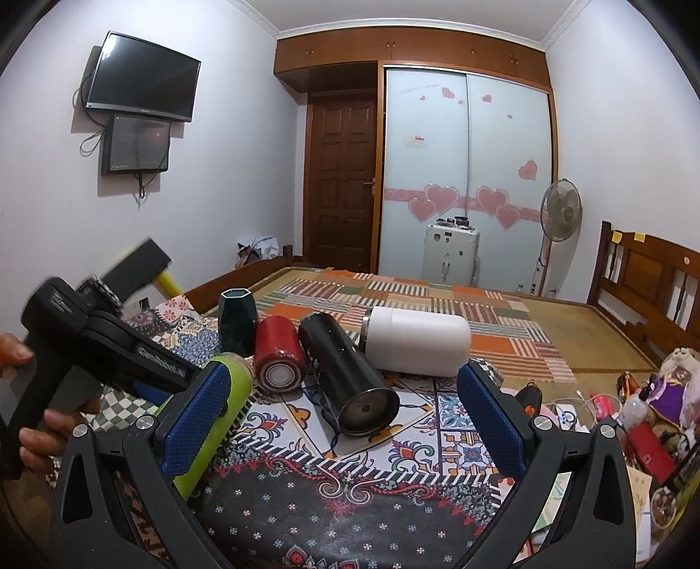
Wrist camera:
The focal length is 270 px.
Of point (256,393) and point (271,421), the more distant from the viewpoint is point (256,393).
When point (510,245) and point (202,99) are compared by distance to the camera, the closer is point (202,99).
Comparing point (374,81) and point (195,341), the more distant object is point (374,81).
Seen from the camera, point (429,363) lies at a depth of 0.306 m.
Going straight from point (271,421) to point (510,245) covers 2.242 m.
